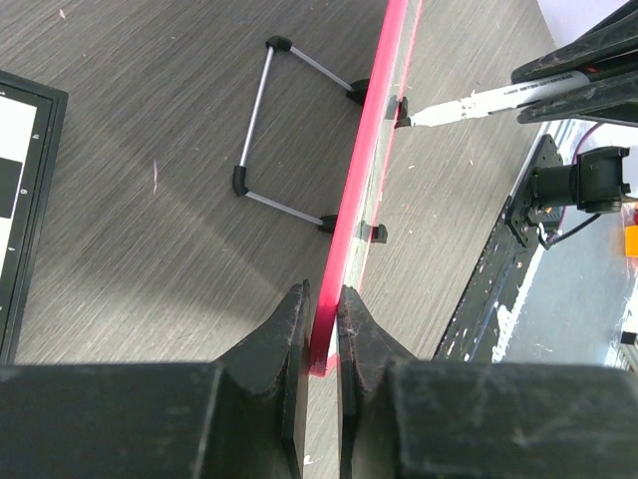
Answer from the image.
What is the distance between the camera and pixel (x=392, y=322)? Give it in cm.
Seen from the camera, pixel (x=392, y=322) lies at a depth of 48.5 centimeters.

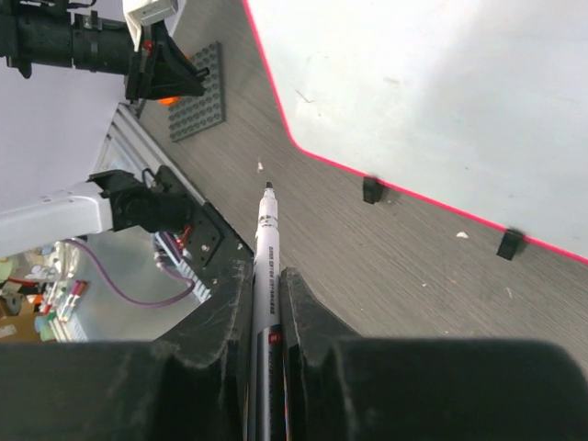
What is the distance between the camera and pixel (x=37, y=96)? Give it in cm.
Seen from the camera, pixel (x=37, y=96) lies at a depth of 68.0 centimeters.

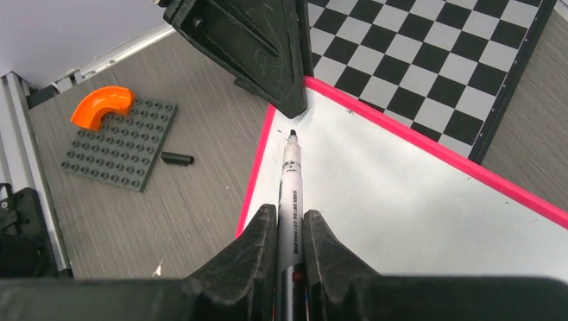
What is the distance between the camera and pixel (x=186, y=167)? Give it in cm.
Seen from the camera, pixel (x=186, y=167) lies at a depth of 48.8 centimeters.

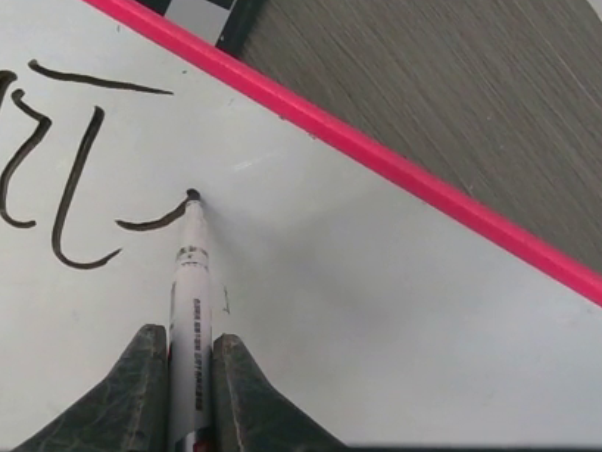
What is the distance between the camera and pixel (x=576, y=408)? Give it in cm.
Seen from the camera, pixel (x=576, y=408) lies at a depth of 19.1 centimeters.

